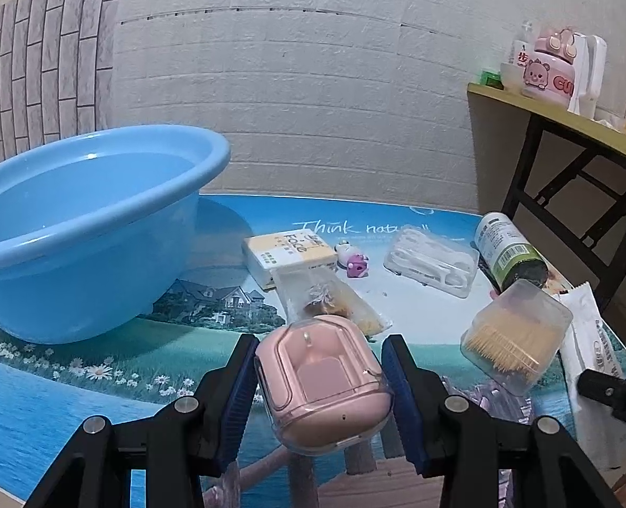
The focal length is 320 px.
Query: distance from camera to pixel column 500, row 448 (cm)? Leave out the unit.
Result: 6.1
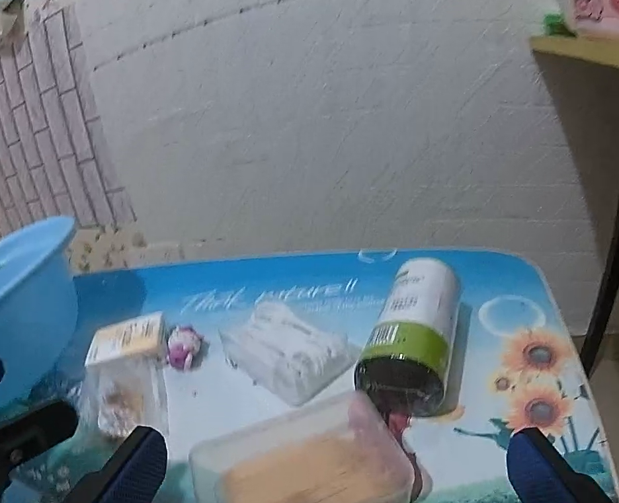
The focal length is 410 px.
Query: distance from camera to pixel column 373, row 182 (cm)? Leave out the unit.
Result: 77.3
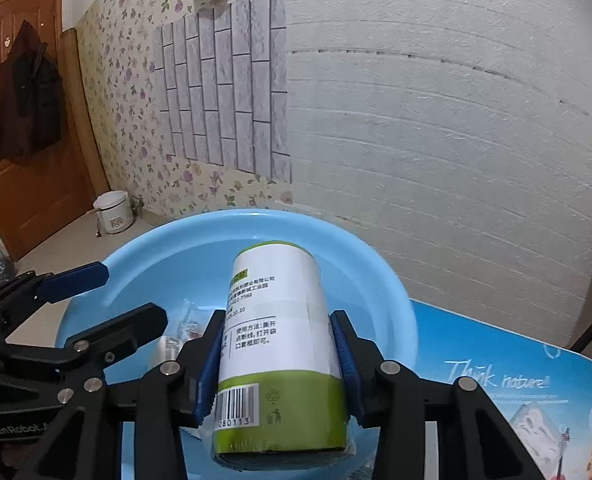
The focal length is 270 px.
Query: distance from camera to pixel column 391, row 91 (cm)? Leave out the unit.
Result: 53.5
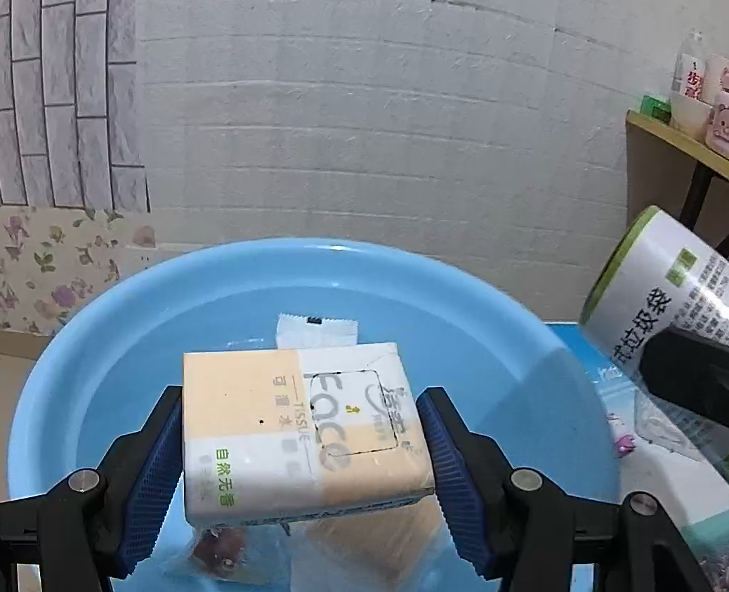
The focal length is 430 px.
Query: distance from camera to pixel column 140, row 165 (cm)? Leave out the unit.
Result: 67.2
